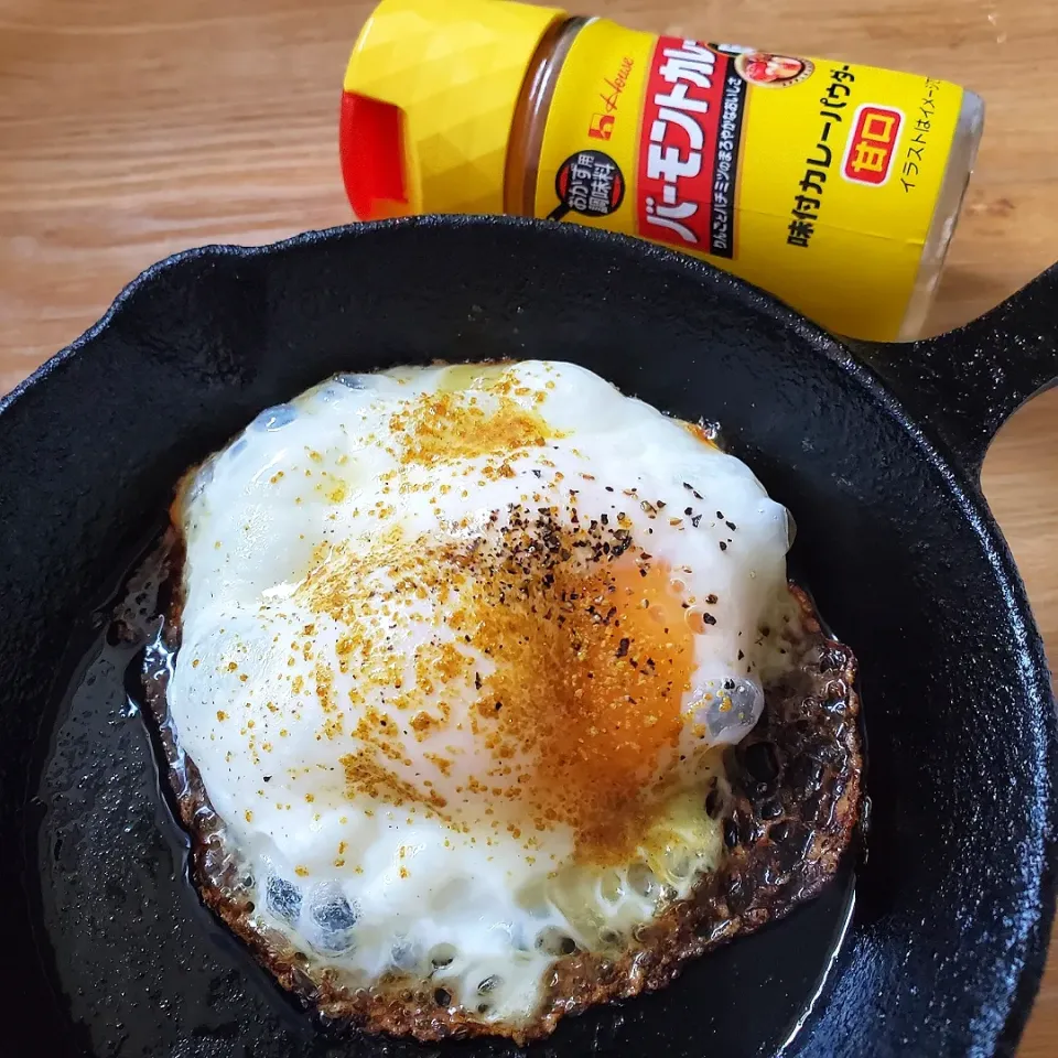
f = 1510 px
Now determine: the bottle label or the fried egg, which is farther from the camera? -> The bottle label.
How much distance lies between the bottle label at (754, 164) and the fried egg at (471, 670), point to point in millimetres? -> 104mm.
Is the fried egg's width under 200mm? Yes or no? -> Yes.
